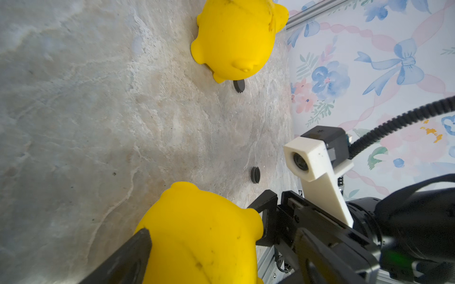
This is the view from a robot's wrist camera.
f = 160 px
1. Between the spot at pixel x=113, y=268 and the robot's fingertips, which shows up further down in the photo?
The spot at pixel x=113, y=268
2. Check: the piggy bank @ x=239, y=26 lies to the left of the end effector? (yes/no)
No
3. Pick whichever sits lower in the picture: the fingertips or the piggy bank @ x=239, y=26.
The fingertips
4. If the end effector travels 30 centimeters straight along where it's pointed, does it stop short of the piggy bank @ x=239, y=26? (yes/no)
No
